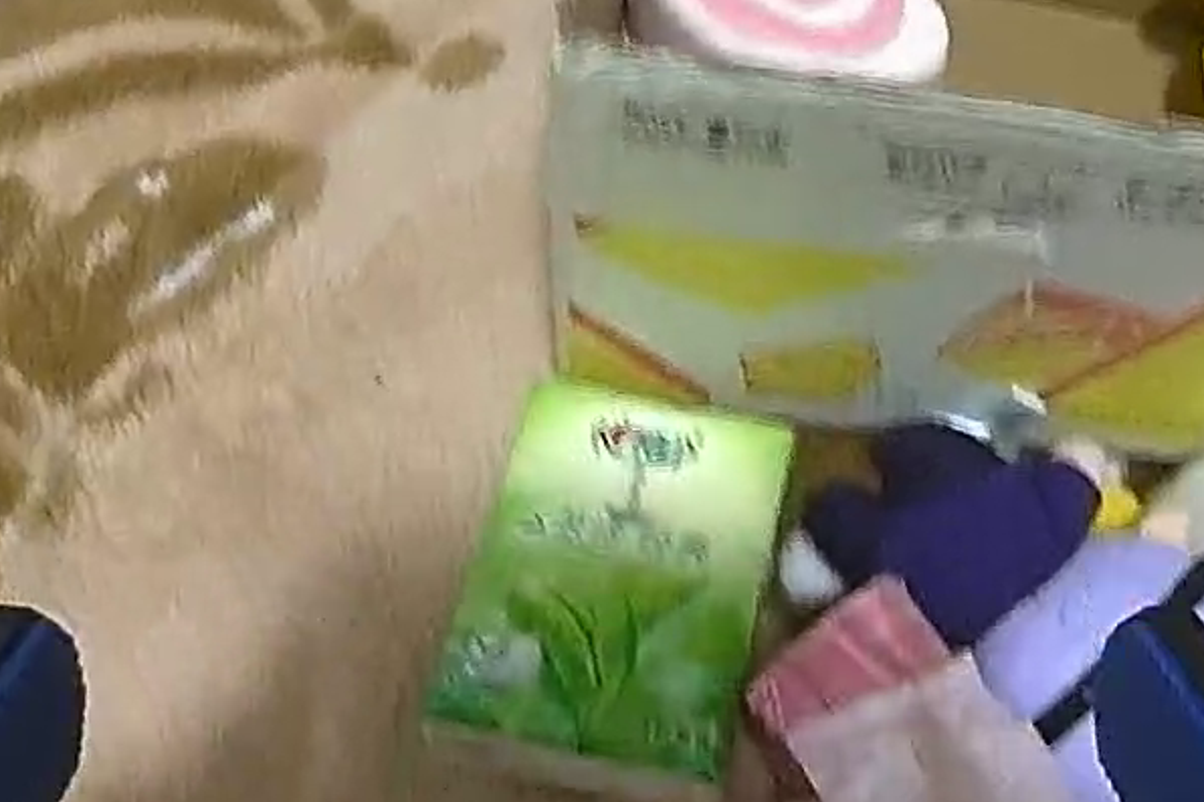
In the photo, the cardboard box at (1039,227) appears, relative to the green packet, more to the right.
Sliding the cardboard box at (1039,227) over to the green packet would move it in the image in this vertical direction: down.
